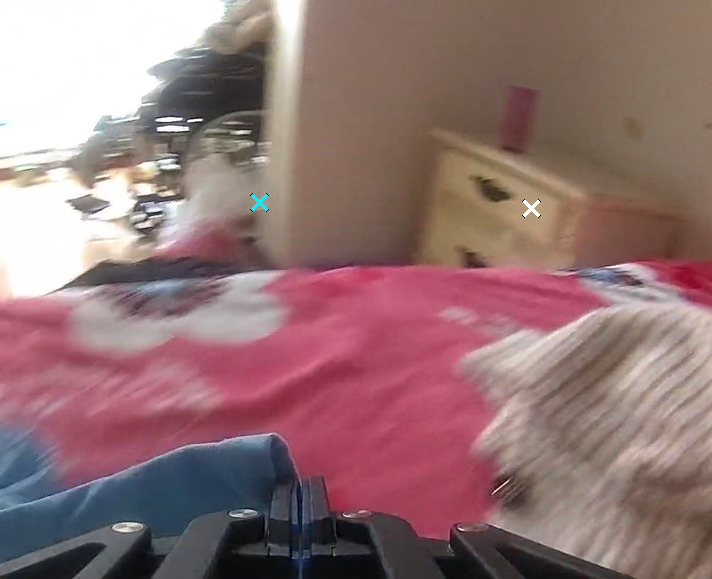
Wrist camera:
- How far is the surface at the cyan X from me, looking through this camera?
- Relative to the camera, the surface at the cyan X sits at a depth of 1627 millimeters.
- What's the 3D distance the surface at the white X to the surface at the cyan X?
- Between the surface at the white X and the surface at the cyan X, the distance is 887 millimeters.
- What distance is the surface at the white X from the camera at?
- The distance from the camera to the surface at the white X comes out to 1033 millimeters.
